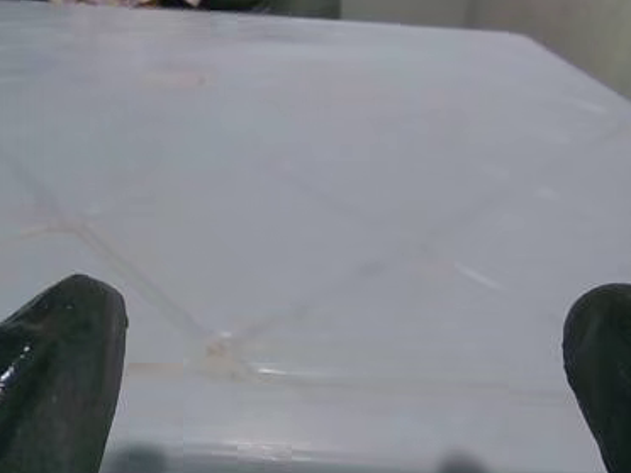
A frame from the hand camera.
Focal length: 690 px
[request] Which is further off, the spot at (x=343, y=343) or the spot at (x=217, y=168)?
[reply] The spot at (x=217, y=168) is further away.
[request] Tell me the distance from the viewpoint to the spot at (x=608, y=189).
[reply] Depth: 38.1cm.
[request] Is the spot at (x=214, y=343) set back farther from the camera than the spot at (x=370, y=224)? (Y/N)
[reply] N
[request] Could you estimate how far the spot at (x=429, y=251) is from the camera?
[reply] About 28.6cm from the camera.
